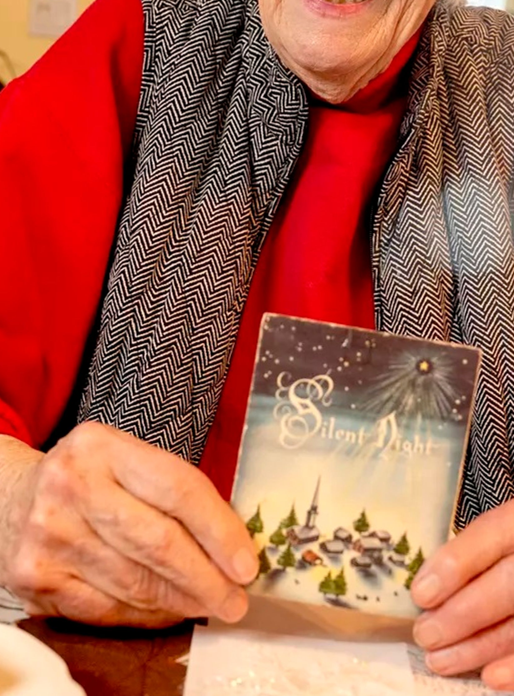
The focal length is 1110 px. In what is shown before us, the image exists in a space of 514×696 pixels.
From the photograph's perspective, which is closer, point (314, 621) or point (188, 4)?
point (314, 621)

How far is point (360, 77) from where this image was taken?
115 cm

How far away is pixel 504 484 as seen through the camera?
1.06 metres

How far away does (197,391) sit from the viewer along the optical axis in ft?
3.43

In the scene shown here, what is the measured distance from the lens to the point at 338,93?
3.79 feet

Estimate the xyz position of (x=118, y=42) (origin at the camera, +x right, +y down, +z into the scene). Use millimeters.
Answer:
(-145, -321, 1145)

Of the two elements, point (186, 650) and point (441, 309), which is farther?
point (441, 309)

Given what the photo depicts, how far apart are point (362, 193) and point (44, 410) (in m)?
0.40

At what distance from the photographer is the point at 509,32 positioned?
1.27 meters

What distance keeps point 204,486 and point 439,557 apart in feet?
0.50

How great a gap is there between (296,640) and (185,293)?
41 centimetres

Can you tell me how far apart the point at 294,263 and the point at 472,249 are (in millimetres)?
181

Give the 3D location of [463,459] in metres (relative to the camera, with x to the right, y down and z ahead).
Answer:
(0.13, 0.07, 0.71)

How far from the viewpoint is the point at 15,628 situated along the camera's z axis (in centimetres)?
68

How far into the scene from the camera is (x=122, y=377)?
1.05 meters

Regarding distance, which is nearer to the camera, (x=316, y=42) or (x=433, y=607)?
(x=433, y=607)

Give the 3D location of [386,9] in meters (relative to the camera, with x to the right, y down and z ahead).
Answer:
(0.13, -0.35, 1.12)

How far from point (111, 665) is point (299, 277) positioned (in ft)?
1.72

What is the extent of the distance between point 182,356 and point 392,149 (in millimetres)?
348

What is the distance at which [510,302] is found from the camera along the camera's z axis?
108 cm

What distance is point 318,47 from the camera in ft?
3.60
